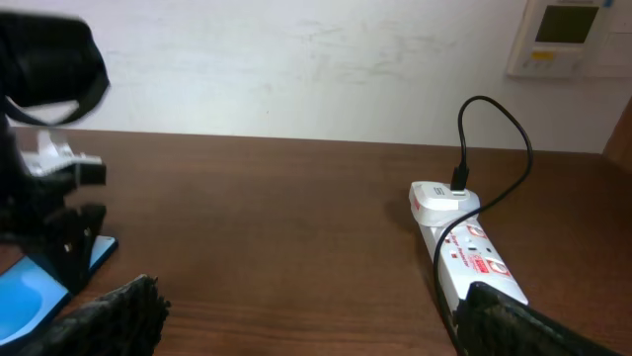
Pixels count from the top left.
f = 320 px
please estimate depth for the point at (499, 334)
Roughly is fine. about 0.08m
Assess if the point at (373, 233) is at a larger distance from the camera than the point at (573, 116). no
What distance separates the point at (80, 267) from the camera? Roughly is fine. about 0.28m
Find the depth of the point at (579, 145). Roughly is fine. about 0.62m
Checking: how far is the point at (387, 321) from my camera right now? Roughly is fine. about 0.28m
what is distance of the point at (594, 224) to the camera
Roughly is fine. about 0.42m
Between the point at (387, 321) and the point at (373, 233), how far is it? Roughly is fine. about 0.12m
